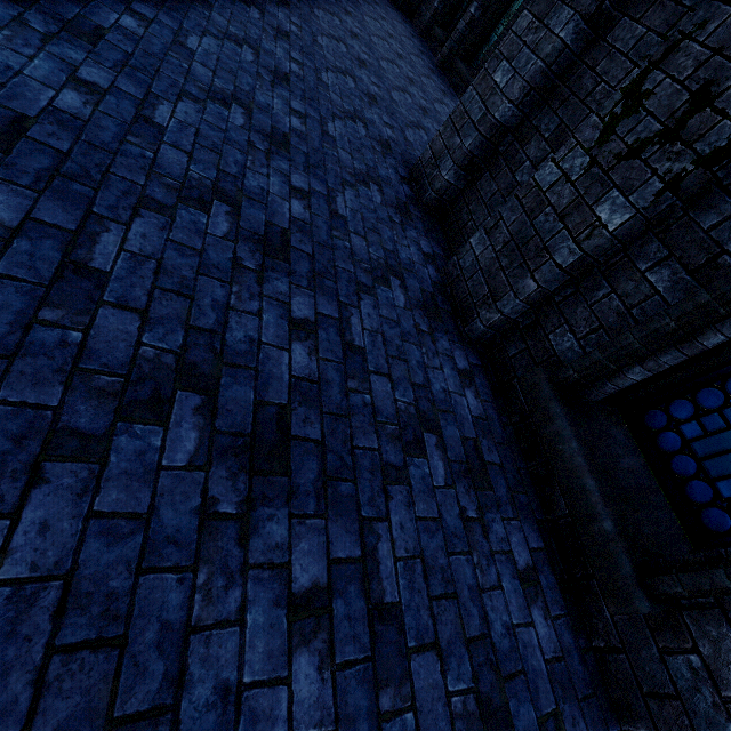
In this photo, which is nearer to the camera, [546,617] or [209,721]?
[209,721]

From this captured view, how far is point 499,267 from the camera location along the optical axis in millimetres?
3209

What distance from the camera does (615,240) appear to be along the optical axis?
8.46 feet

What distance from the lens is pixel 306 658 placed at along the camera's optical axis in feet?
4.64

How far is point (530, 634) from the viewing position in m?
2.06

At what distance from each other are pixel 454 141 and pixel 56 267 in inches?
162

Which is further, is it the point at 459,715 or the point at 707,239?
the point at 707,239

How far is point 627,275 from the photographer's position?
2.58m

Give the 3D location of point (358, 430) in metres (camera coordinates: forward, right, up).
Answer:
(2.14, -0.04, -0.38)

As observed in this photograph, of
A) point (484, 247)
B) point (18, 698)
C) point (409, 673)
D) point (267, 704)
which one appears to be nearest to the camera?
point (18, 698)

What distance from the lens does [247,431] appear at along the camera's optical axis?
5.78 ft

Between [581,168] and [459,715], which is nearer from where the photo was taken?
[459,715]

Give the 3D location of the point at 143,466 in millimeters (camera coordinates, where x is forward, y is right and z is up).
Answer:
(1444, -878, -399)

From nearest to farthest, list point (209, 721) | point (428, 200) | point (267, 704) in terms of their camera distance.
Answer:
point (209, 721), point (267, 704), point (428, 200)

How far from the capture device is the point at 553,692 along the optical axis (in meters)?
1.95

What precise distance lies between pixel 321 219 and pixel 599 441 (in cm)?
270

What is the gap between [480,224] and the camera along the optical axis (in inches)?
156

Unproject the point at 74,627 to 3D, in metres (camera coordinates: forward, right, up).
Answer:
(1.12, -0.89, -0.80)

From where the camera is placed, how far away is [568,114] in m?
3.32

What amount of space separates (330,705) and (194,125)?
365cm

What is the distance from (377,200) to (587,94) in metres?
2.05

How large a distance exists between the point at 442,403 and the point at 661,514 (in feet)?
4.98

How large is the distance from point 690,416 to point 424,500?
193 centimetres
